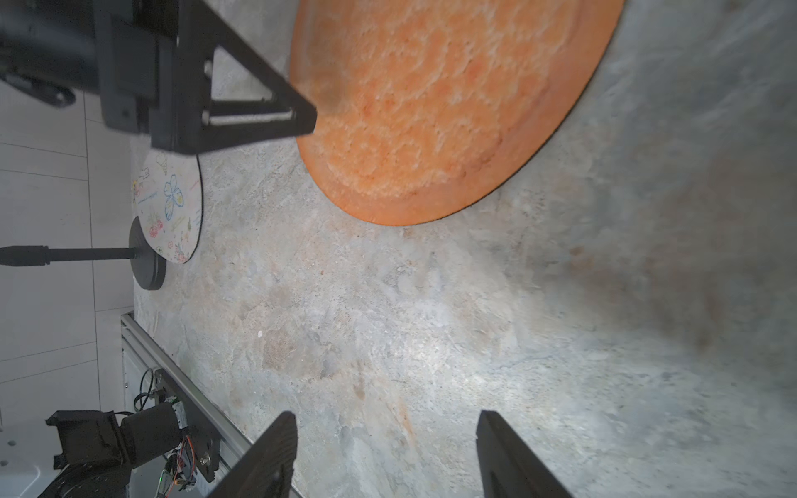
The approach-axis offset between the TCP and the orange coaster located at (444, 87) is 13 centimetres.
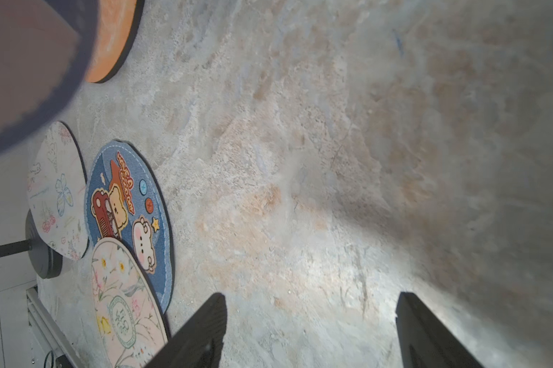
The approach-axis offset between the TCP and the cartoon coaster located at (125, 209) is 14 centimetres.
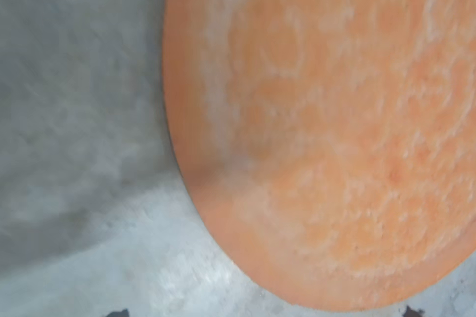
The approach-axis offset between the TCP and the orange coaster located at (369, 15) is 8 centimetres.
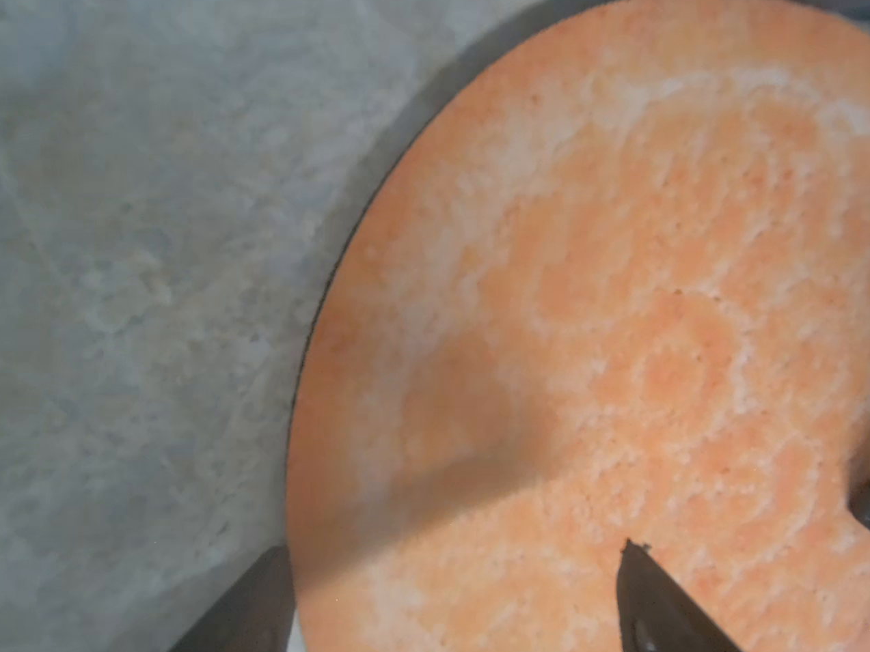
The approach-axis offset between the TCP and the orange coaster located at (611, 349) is 3 centimetres.
